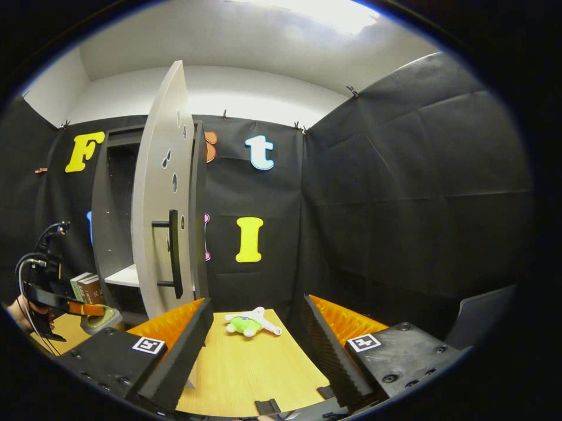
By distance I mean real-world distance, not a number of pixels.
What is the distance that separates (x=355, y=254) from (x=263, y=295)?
0.24m

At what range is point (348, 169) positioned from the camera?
325mm

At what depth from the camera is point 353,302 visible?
0.932ft

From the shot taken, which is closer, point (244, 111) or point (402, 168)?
point (402, 168)

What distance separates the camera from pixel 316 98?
621mm

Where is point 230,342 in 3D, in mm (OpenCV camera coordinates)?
(-70, 238, 220)

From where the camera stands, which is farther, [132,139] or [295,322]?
[295,322]

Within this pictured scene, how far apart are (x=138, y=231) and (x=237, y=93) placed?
0.58 m

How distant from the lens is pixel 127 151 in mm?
203

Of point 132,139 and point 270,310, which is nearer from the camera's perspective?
point 132,139

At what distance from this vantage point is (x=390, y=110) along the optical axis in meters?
0.23

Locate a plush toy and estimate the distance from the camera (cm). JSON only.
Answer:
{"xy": [251, 321], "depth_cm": 24.7}

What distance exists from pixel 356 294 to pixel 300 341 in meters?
0.25

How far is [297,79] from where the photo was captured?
59.8 centimetres

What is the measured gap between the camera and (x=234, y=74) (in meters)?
0.48

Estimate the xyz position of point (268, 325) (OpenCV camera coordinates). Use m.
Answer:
(-0.013, 0.211, 0.251)

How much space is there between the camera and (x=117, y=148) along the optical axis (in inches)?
6.97

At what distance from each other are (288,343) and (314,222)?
0.28 meters
